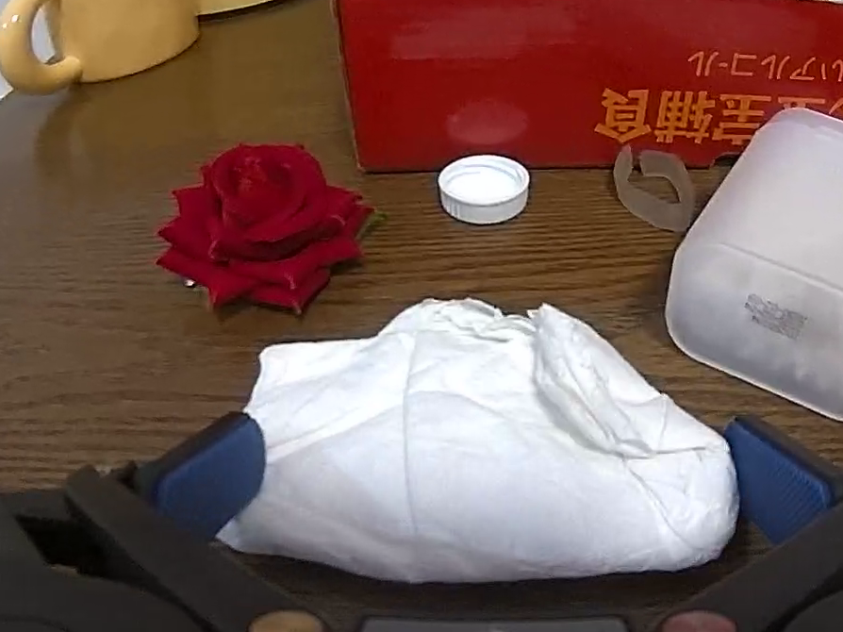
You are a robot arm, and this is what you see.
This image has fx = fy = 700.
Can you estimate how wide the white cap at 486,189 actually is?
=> 2.9 centimetres
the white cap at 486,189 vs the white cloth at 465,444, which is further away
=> the white cap
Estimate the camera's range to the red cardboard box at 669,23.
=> 21.5 centimetres
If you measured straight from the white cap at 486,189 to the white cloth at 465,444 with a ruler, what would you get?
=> 12.2 centimetres
